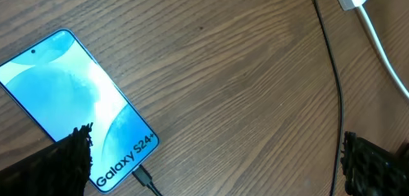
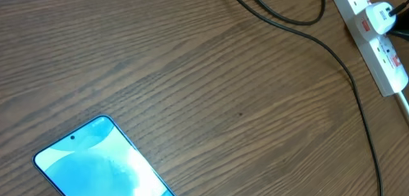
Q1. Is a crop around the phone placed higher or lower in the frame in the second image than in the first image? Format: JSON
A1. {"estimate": "lower"}

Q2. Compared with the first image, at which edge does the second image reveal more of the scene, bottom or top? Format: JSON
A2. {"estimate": "top"}

